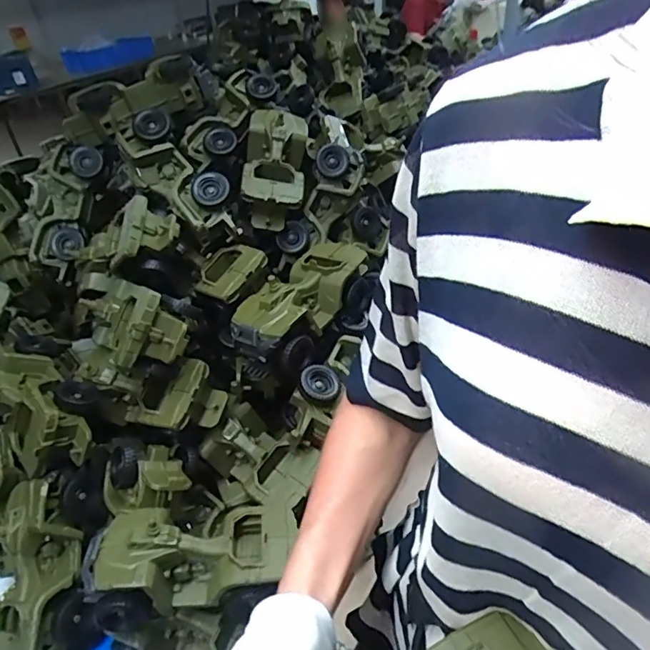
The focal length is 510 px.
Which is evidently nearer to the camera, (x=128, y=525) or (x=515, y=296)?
(x=515, y=296)

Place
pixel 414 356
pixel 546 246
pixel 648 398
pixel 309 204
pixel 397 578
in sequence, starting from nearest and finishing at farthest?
pixel 648 398 < pixel 546 246 < pixel 414 356 < pixel 397 578 < pixel 309 204

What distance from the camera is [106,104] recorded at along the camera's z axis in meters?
0.63

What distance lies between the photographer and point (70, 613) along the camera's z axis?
48.5 cm

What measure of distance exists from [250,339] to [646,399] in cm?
38.1

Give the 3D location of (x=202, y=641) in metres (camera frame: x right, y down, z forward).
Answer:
(-0.115, 0.299, 0.477)

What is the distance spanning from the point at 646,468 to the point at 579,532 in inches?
1.58

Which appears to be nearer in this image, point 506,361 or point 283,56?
point 506,361

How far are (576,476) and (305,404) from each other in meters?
0.36

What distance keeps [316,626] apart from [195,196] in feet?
1.49

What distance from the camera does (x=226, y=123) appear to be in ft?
2.22

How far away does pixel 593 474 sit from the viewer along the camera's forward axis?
0.625 ft

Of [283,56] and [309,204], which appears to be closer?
[309,204]

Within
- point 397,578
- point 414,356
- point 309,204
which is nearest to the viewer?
point 414,356

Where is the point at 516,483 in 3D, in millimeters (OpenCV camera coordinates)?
(80, 66, 211)

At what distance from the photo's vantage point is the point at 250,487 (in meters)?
0.53

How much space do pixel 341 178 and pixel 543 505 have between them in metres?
0.54

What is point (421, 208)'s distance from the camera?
0.27 m

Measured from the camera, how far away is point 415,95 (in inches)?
34.20

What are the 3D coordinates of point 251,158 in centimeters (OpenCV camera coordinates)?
(-9.9, -22.4, 68.1)

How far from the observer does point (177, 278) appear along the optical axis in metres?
0.61

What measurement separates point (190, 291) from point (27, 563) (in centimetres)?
33.2

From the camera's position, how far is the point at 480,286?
0.23m
